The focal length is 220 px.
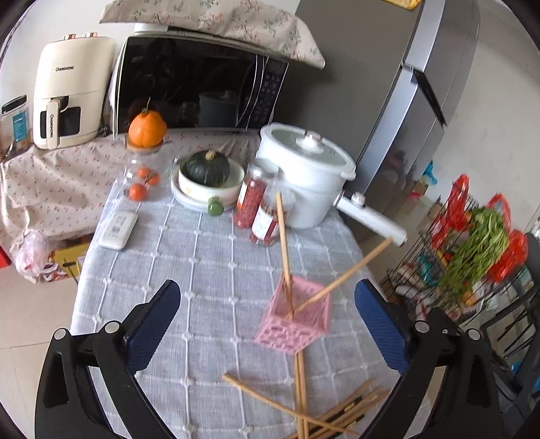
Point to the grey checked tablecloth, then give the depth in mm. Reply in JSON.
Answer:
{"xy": [206, 274], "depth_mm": 351}

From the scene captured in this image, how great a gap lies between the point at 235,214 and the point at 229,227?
31 mm

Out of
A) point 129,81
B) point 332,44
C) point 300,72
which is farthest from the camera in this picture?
point 300,72

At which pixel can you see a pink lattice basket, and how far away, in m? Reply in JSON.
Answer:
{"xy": [292, 323], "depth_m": 0.226}

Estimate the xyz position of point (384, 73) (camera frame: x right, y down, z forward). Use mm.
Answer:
(335, -429, 457)

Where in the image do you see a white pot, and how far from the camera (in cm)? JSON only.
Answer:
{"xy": [304, 169], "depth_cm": 40.4}

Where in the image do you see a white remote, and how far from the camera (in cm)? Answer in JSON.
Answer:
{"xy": [117, 229], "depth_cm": 32.7}

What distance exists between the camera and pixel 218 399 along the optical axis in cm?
20.0

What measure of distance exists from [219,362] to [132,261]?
221 mm

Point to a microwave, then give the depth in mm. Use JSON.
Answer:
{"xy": [199, 89], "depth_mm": 441}

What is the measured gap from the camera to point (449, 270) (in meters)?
0.342

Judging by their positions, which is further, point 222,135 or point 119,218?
point 222,135

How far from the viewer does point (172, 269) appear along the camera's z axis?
1.093ft

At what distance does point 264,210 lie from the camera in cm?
39.5

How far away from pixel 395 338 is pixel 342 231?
0.517m

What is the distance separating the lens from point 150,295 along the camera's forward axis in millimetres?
283

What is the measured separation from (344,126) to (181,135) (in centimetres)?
49.7

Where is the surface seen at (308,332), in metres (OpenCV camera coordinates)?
(0.047, 0.136, 0.232)

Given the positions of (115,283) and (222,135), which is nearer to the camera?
(115,283)

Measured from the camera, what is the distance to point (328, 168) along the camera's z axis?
0.401 metres

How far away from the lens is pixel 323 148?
493 millimetres

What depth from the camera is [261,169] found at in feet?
1.272

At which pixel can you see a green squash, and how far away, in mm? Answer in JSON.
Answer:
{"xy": [208, 169], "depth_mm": 428}
